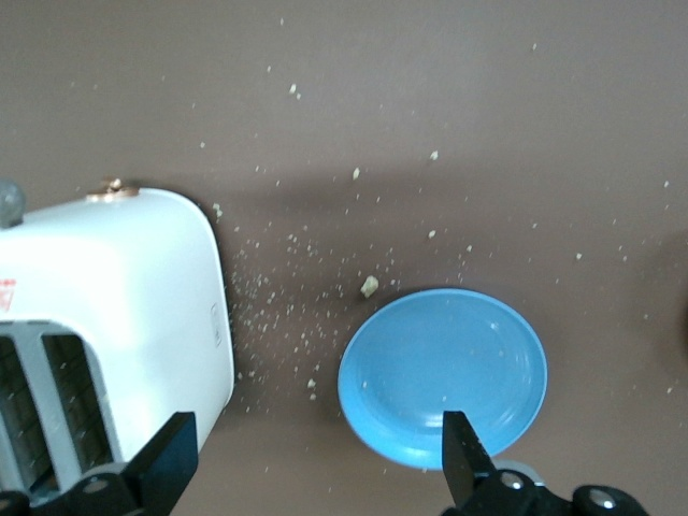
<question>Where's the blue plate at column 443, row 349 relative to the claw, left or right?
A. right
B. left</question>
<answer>A. right</answer>
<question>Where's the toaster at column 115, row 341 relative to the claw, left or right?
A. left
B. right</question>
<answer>A. left</answer>
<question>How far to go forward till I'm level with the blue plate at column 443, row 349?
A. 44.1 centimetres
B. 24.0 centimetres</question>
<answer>B. 24.0 centimetres</answer>
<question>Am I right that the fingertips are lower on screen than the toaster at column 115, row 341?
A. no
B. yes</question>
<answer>B. yes</answer>
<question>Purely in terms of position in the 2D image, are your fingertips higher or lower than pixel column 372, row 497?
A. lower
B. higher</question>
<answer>B. higher</answer>
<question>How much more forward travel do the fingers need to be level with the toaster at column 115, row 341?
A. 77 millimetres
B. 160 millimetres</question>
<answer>A. 77 millimetres</answer>
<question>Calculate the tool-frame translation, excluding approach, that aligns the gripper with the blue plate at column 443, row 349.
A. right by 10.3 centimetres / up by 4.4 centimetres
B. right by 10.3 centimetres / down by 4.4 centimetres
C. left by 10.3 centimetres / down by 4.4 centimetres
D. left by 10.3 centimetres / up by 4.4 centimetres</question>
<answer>B. right by 10.3 centimetres / down by 4.4 centimetres</answer>
